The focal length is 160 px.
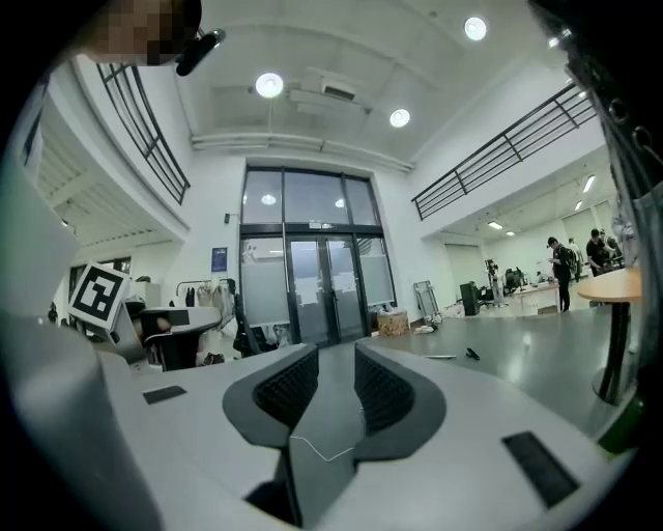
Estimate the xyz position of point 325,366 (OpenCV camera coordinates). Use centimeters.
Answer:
(-14.1, 151.7, 221.5)

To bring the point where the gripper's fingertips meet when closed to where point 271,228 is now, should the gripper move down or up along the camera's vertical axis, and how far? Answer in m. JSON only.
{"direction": "up", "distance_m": 0.931}

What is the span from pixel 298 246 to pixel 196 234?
2.144 metres

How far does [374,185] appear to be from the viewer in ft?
14.167

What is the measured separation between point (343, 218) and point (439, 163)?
3.225 metres

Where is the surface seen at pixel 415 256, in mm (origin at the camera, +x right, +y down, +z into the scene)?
(2251, -341, 4083)

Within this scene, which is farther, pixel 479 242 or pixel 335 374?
pixel 479 242

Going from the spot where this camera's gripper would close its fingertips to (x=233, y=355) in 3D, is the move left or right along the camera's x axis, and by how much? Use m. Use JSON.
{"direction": "left", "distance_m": 1.654}

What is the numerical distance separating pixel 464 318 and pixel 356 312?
8.857ft

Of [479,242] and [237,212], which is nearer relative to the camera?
[237,212]

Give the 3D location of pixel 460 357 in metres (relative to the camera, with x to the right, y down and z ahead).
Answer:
(1.670, 1.175, 1.596)

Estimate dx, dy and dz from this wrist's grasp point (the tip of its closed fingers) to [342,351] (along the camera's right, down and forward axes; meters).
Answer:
(0.150, 1.519, 2.705)

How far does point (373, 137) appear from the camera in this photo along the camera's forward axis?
4132 millimetres

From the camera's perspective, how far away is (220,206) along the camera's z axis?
106.93 inches

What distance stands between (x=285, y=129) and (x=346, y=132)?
1.838 meters

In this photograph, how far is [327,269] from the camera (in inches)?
138.14

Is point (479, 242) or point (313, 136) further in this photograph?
point (479, 242)

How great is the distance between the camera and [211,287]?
7.028ft

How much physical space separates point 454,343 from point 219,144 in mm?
6358

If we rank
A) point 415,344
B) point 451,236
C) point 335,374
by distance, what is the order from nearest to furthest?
point 335,374
point 415,344
point 451,236

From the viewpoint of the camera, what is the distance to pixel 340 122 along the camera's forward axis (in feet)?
11.874

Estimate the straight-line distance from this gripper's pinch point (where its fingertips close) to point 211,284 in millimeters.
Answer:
2901

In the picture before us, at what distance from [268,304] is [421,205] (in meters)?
4.976

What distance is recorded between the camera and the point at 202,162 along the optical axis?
8.895ft

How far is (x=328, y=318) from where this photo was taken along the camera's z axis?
10.830 ft

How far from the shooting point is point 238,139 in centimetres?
280.6

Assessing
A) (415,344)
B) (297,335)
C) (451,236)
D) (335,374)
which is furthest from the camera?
(451,236)
